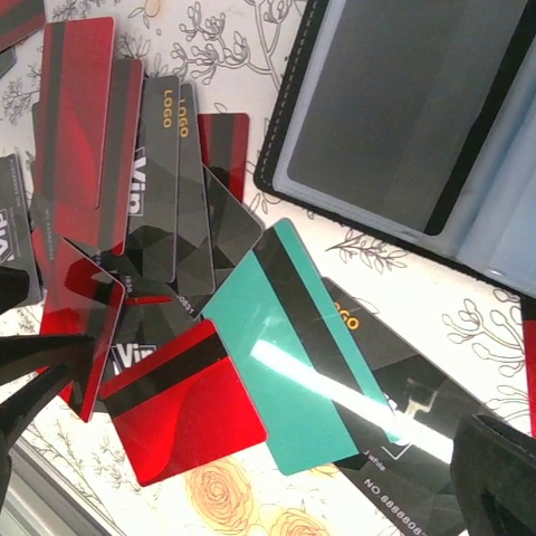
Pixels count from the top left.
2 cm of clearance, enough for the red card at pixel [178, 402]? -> No
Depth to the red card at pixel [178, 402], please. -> 0.214 m
